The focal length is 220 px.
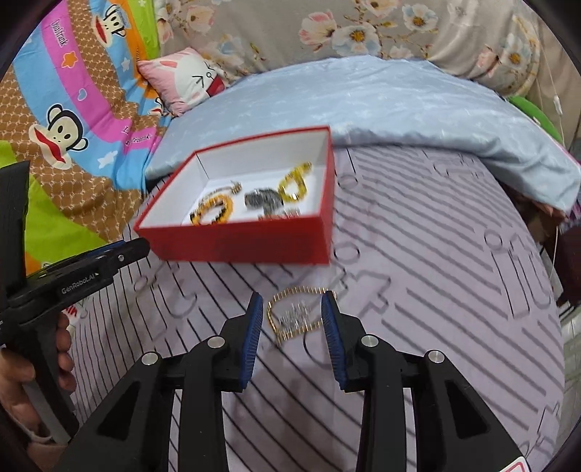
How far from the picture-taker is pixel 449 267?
177mm

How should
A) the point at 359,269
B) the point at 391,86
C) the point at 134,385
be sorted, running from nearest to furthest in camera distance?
the point at 134,385, the point at 359,269, the point at 391,86

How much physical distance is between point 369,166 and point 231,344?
0.30 metres

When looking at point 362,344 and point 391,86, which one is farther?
point 391,86

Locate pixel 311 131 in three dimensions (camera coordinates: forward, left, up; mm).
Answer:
(283, -27, 155)

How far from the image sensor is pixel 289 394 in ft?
0.48

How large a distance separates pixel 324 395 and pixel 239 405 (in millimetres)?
71

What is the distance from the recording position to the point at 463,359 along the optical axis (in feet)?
0.41

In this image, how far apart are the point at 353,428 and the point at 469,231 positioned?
0.735 feet

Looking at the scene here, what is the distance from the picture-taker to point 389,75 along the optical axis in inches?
22.55

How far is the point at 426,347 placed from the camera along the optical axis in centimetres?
14.2

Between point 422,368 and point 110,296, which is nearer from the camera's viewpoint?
point 422,368

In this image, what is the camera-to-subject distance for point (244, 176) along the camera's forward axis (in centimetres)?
35.2

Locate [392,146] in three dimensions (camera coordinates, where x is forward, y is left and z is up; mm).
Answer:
(321, -167, 162)

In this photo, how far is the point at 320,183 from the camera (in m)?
0.30

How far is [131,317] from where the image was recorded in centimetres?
22.1

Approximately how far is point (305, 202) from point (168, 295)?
7.94 inches
